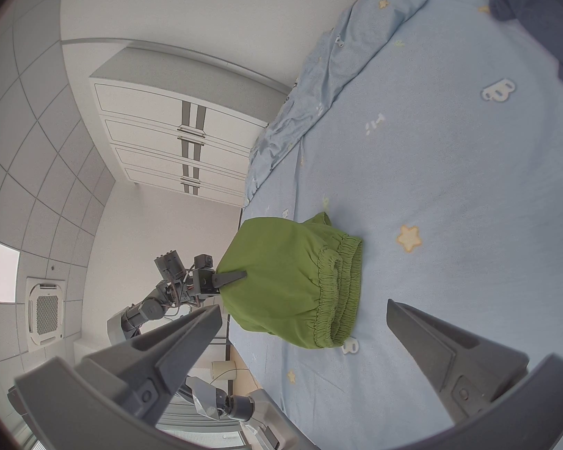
Operator: distance camera point x=247, y=65
Tell me briefly.
Robot: 46.4 inches.
Operator: What's the depth of point x=193, y=78 in this frame? Answer in a sentence.
Robot: The camera is 41.1 inches from point x=193, y=78.
Operator: Any idea how far point x=260, y=267 is from point x=205, y=290? Tell me briefly.
Robot: Best guess: 4.9 inches.
Operator: Estimate how far from the lens point x=260, y=267 is. Tell me briefly.
Robot: 13.1 inches, roughly.
Operator: distance from point x=247, y=65 to point x=391, y=93? Tell me briefly.
Robot: approx 59.0 inches
Operator: What's the as-the-crow-flies distance from point x=356, y=84 to point x=193, y=78? Tell me briefly.
Robot: About 51.6 inches.
